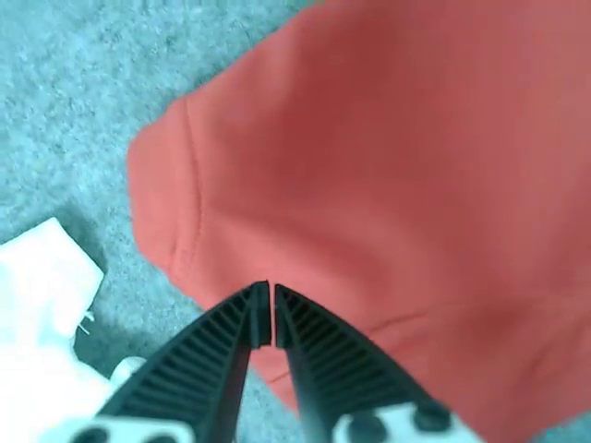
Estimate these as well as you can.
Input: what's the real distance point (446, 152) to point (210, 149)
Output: 10.2 cm
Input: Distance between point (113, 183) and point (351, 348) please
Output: 14.3 cm
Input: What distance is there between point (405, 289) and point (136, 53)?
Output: 15.8 cm
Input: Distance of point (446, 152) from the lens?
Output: 17.5 cm
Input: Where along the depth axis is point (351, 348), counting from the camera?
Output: 9.8 cm
